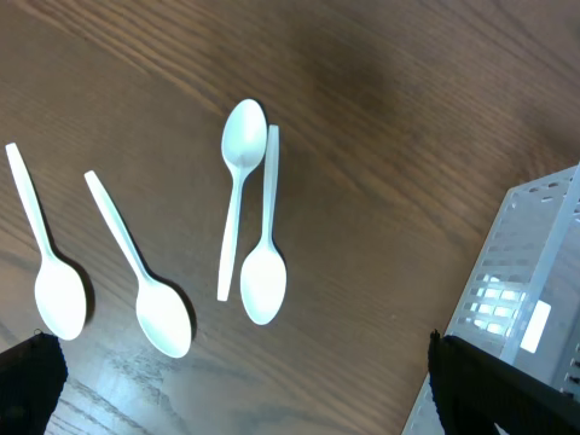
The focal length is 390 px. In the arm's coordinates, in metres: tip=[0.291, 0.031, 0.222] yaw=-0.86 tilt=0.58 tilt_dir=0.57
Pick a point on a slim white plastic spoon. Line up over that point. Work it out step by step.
Slim white plastic spoon: pixel (243, 145)
Where the gripper would land: (213, 292)
Gap right in the image: about 0.023 m
Gap up in the image: about 0.122 m
Image right, in the arm's axes = (cos(yaw), sin(yaw)) = (cos(-0.86), sin(-0.86)) = (0.652, -0.758)
Image up, in the arm's axes = (-sin(yaw), cos(yaw)) = (0.758, 0.652)
Move = gap right * image right + gap up * image up = 0.023 * (0.652, -0.758) + 0.122 * (0.758, 0.652) = (0.107, 0.062) m
Target = tip + move = (0.291, 0.031) + (0.107, 0.062) = (0.398, 0.093) m
Distance to move = sqrt(0.107^2 + 0.062^2) = 0.124 m
Lined up to begin with (within 0.02 m)? 0.124 >= 0.02, so no
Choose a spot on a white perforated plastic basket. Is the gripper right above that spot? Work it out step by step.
White perforated plastic basket: pixel (511, 308)
Where the gripper would land: (213, 292)
Gap right in the image: about 0.207 m
Gap up in the image: about -0.006 m
Image right, in the arm's axes = (cos(yaw), sin(yaw)) = (cos(-0.86), sin(-0.86)) = (0.652, -0.758)
Image up, in the arm's axes = (-sin(yaw), cos(yaw)) = (0.758, 0.652)
Move = gap right * image right + gap up * image up = 0.207 * (0.652, -0.758) + (-0.006) * (0.758, 0.652) = (0.130, -0.161) m
Target = tip + move = (0.291, 0.031) + (0.130, -0.161) = (0.421, -0.130) m
Distance to move = sqrt(0.130^2 + (-0.161)^2) = 0.207 m
Lined up (within 0.02 m)? 0.207 >= 0.02, so no
